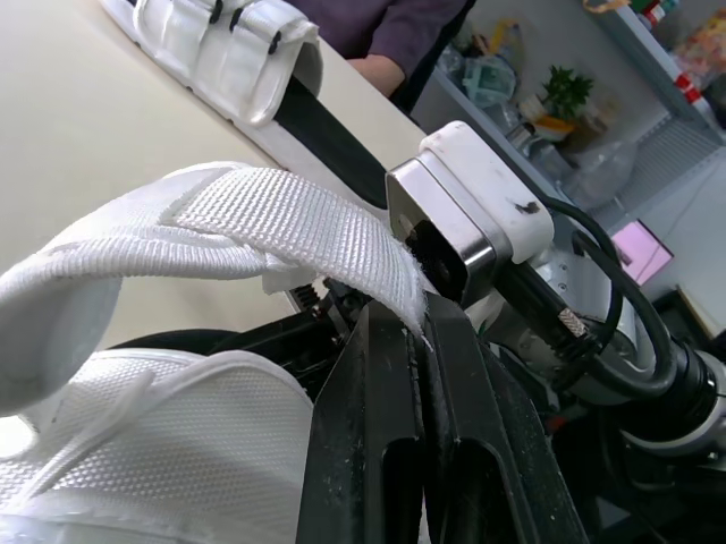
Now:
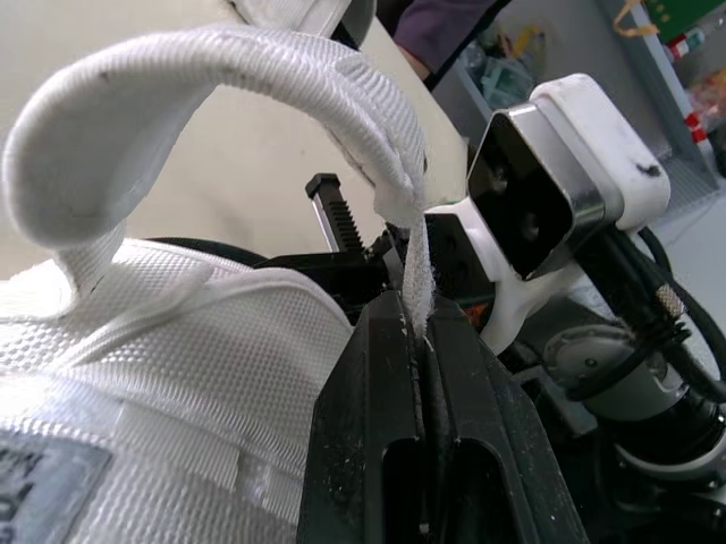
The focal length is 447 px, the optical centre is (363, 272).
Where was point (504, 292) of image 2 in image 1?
hidden
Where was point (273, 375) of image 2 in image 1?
[216, 473]
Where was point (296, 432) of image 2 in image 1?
[237, 523]
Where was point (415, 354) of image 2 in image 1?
on the gripper
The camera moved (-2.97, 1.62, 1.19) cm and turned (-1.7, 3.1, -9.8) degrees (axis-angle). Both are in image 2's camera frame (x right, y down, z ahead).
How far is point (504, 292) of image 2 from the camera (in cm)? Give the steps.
In image 1: hidden, so can't triangulate
Estimated depth ≈ 15.1 cm
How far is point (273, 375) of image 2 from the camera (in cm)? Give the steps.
In image 1: (216, 473)
Lens distortion: small
Corrected for the turn = (216, 473) rotated by (1.7, -3.1, 9.8) degrees = (159, 431)
Disparity in x = 159 - 273 = -114 px
Pixels from centre = 159 - 363 = -204 px
Depth = (focal length * move right - pixels from centre * move ahead) / disparity = (447 * (-2.97) - (-204) * 1.19) / (-114) = (-1327.59 - (-242.76)) / (-114) = -1084.83 / (-114) = 9.5 cm
